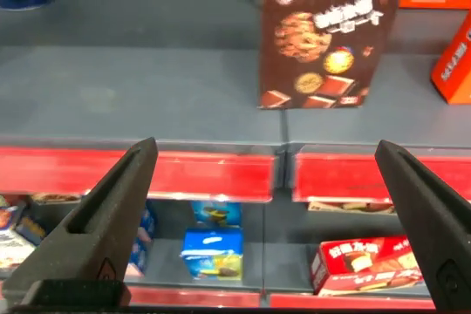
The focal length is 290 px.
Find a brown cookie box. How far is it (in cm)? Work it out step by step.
Location: (328, 52)
Edge pixels: (261, 54), (380, 54)
Apparent span = 380 − 261 = 119 px
True span ≈ 8.7 cm
Depth = focal length × true span ÷ apparent span = 290 × 8.7 ÷ 119 = 21.2 cm
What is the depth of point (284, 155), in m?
0.224
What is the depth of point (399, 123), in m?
0.234
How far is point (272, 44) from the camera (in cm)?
20.1
